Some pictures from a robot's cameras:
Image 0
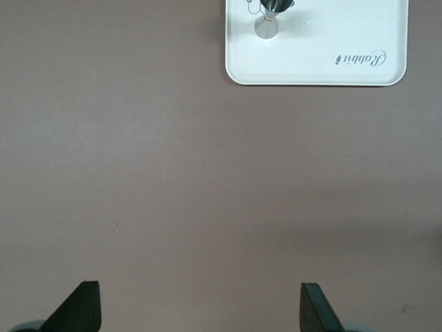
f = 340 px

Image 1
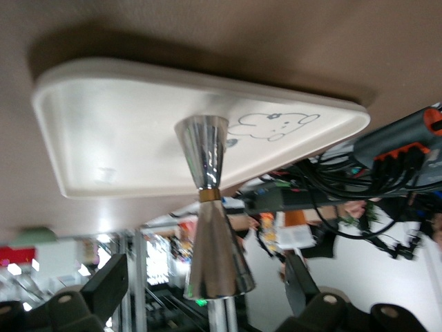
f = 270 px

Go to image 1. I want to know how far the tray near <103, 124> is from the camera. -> Looks like 6.9 in.
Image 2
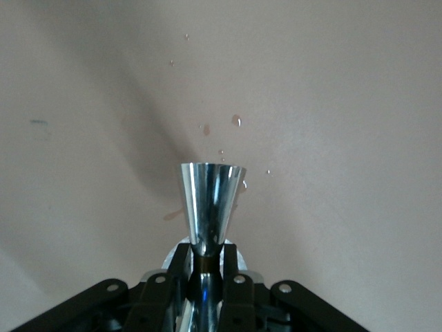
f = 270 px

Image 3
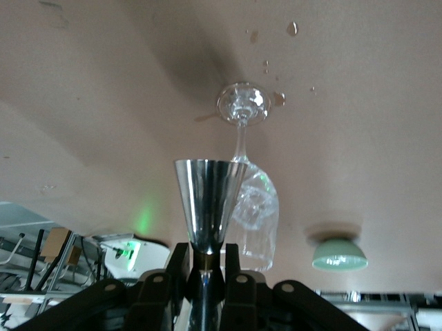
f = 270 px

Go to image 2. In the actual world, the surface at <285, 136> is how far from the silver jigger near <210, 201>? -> About 8.5 in, straight-line.
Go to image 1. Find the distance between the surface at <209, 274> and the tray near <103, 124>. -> Somewhere around 4.6 in.
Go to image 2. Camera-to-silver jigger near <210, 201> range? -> 5.1 in or so.
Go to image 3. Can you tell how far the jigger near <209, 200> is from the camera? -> Its depth is about 5.2 in.
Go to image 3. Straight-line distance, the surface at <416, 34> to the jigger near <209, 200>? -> Close to 10.3 in.
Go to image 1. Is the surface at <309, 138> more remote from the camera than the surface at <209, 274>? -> Yes
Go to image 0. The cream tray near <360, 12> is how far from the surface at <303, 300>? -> Approximately 22.7 in.
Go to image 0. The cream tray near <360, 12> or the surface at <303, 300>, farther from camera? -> The cream tray near <360, 12> is farther.
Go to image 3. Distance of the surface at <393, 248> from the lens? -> The camera is 28.1 in from the surface at <393, 248>.
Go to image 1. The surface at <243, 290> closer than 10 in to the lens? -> Yes
